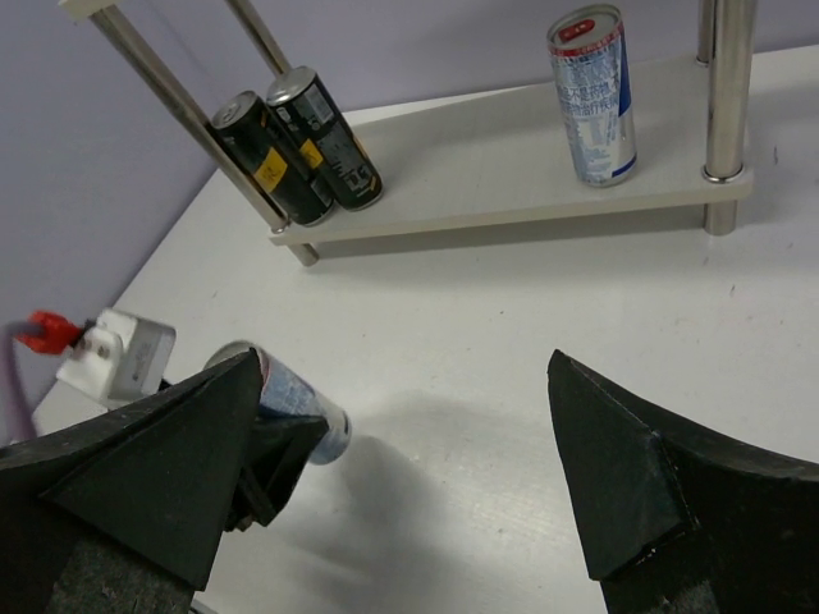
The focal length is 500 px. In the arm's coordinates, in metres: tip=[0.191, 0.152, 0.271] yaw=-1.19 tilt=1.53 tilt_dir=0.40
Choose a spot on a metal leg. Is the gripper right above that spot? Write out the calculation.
Metal leg: pixel (735, 92)
Where the gripper would land: (572, 549)
Offset right in the picture ≈ 0.177 m
Offset up in the picture ≈ 0.244 m
Picture right, in the arm's axes = (cos(yaw), sin(yaw)) = (cos(-1.19), sin(-1.19)) = (0.372, -0.928)
Picture up, in the arm's axes = (-sin(yaw), cos(yaw)) = (0.928, 0.372)
Move = offset right × picture right + offset up × picture up = 0.177 × (0.372, -0.928) + 0.244 × (0.928, 0.372) = (0.292, -0.073) m
Target = tip + move = (0.191, 0.152) + (0.292, -0.073) = (0.483, 0.079) m
Distance to move = √(0.292² + (-0.073)²) = 0.301 m
Lined up (within 0.02 m)? 0.301 ≥ 0.02, so no
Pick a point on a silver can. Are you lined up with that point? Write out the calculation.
Silver can: pixel (586, 41)
Where the gripper would land: (572, 549)
Offset right in the picture ≈ 0.094 m
Offset up in the picture ≈ 0.279 m
Picture right, in the arm's axes = (cos(yaw), sin(yaw)) = (cos(-1.19), sin(-1.19)) = (0.372, -0.928)
Picture up, in the arm's axes = (-sin(yaw), cos(yaw)) = (0.928, 0.372)
Move = offset right × picture right + offset up × picture up = 0.094 × (0.372, -0.928) + 0.279 × (0.928, 0.372) = (0.294, 0.017) m
Target = tip + move = (0.191, 0.152) + (0.294, 0.017) = (0.485, 0.169) m
Distance to move = √(0.294² + 0.017²) = 0.294 m
Lined up (within 0.02 m)? 0.294 ≥ 0.02, so no
